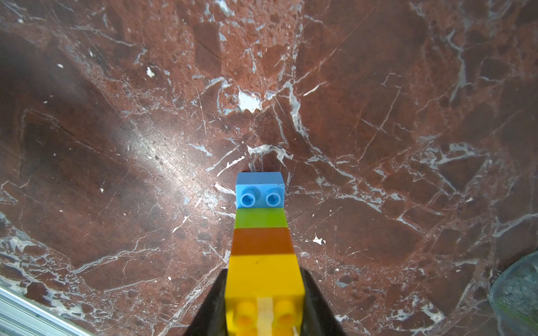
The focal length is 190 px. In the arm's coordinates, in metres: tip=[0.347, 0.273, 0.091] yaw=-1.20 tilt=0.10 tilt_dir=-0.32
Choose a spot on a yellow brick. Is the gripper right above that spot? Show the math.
Yellow brick: pixel (264, 293)
Where the gripper would land: (263, 277)
Error right in the picture ≈ -0.001 m
Error up in the picture ≈ 0.011 m, ignoring height (the point only appears below the landing spot because of the viewpoint)
Picture right, in the arm's axes = (cos(yaw), sin(yaw)) = (cos(-1.20), sin(-1.20)) = (0.362, -0.932)
Picture up, in the arm's axes = (-sin(yaw), cos(yaw)) = (0.932, 0.362)
Move = error right * picture right + error up * picture up = -0.001 * (0.362, -0.932) + 0.011 * (0.932, 0.362) = (0.010, 0.005) m
New position = tip + move = (0.347, 0.273) + (0.010, 0.005) = (0.357, 0.278) m
Length of the move = sqrt(0.010^2 + 0.005^2) = 0.011 m
Lined up (within 0.02 m)? 0.011 < 0.02, so yes
